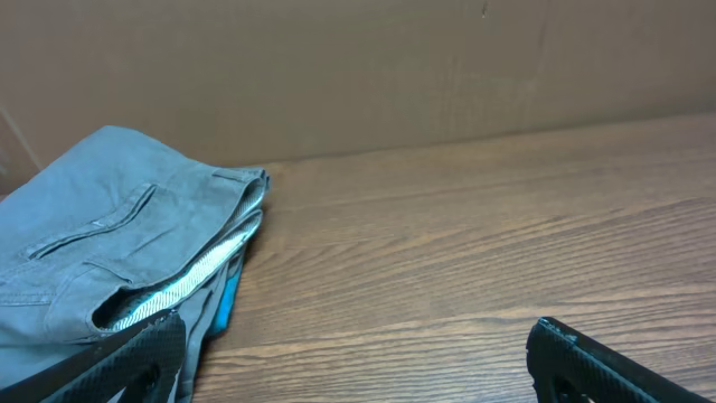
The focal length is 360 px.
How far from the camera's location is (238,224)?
1.187 ft

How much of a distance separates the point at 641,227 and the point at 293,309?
1.242 feet

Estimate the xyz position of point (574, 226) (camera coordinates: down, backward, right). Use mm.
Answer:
(27, -401, 239)

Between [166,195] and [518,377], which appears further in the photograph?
[166,195]

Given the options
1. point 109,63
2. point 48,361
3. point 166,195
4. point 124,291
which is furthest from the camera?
point 109,63

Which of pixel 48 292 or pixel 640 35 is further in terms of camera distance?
pixel 640 35

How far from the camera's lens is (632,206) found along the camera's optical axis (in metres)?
0.425

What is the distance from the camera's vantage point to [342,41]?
1.704ft

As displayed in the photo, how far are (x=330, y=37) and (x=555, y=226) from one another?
1.261ft

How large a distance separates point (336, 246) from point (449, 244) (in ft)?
0.405

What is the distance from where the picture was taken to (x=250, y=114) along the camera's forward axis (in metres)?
0.566

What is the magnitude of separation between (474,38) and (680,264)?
385 mm

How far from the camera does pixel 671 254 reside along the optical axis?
1.154ft

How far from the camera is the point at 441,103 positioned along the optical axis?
1.933ft

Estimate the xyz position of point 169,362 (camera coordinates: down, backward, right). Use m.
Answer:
(0.039, -0.088, -0.047)

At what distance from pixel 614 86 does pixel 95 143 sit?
0.778 meters

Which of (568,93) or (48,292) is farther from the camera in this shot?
(568,93)

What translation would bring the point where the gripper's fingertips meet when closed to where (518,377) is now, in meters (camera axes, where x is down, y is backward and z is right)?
(0.091, -0.162, 0.115)

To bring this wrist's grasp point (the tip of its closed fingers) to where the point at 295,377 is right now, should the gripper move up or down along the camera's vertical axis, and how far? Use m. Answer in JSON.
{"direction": "down", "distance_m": 0.097}

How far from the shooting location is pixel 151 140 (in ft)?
1.385

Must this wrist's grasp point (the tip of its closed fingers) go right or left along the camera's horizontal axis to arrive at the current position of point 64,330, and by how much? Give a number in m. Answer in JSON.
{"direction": "left", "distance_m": 0.182}

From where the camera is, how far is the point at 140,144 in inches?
16.34

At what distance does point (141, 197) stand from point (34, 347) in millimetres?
170

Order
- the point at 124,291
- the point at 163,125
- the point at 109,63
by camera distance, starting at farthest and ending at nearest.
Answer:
1. the point at 163,125
2. the point at 109,63
3. the point at 124,291

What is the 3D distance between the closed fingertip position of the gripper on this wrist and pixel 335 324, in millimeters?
228

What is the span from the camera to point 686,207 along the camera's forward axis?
415mm

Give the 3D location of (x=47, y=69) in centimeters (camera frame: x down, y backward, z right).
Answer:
(-18.4, -49.9, -43.3)
